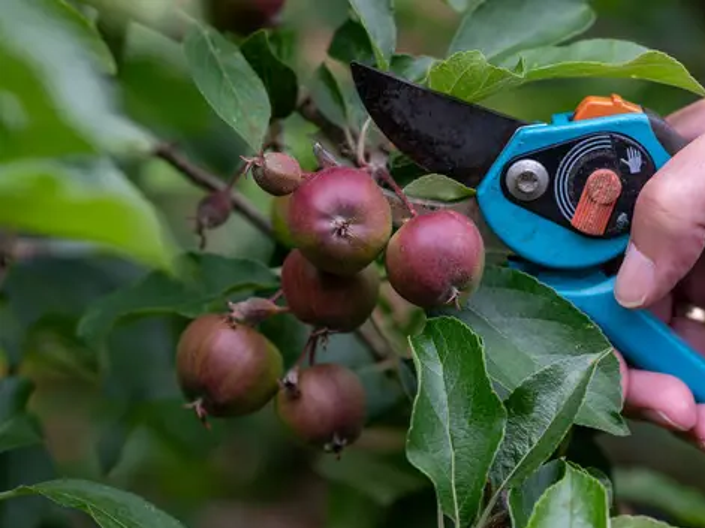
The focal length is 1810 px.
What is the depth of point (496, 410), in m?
0.46
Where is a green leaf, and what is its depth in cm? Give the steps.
Position in the image: (557, 66)
Opposite edges: (428, 75), (680, 63)
Size in pixels = √((680 - 428)² + (75 - 63)²) = 252 px
Actual size ≈ 6.9 cm
Distance = focal length · actual size / size in pixels = 1810 · 6.9 / 252 = 49.6 cm
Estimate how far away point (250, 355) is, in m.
0.51
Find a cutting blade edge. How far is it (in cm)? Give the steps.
Position in the image: (434, 124)
Opposite edges: (353, 81), (497, 156)
Size in pixels = √((497 - 353)² + (156 - 81)²) = 162 px
Actual size ≈ 4.5 cm
Distance = focal length · actual size / size in pixels = 1810 · 4.5 / 162 = 50.3 cm
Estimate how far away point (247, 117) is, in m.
0.50
